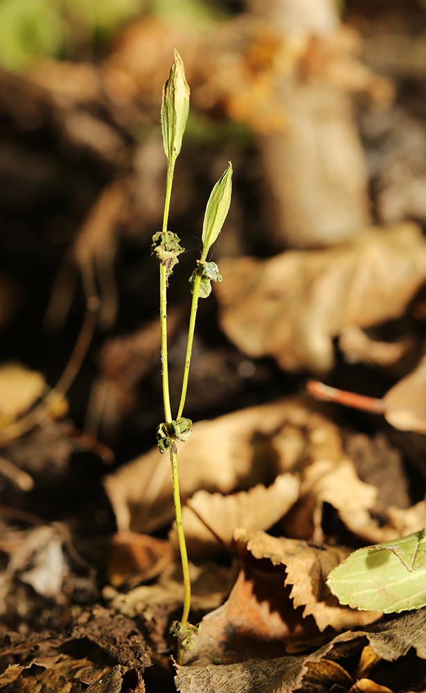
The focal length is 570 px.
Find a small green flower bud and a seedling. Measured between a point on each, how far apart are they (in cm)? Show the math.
Small green flower bud: at (174, 109), depth ≈ 11.5 cm
Seedling: at (201, 287), depth ≈ 12.5 cm
Gap across the image ≈ 3.6 cm
Depth gap = 12.5 − 11.5 = 1.0 cm
Total distance = √(gap across the image² + depth gap²) = √(3.6² + 1.0²) = 3.7 cm
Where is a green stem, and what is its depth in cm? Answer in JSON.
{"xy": [167, 416], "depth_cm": 12.4}
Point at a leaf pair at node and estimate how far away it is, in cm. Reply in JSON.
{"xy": [167, 249], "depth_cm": 11.8}
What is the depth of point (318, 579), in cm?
14.0
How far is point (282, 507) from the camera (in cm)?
16.8
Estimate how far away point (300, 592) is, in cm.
13.8
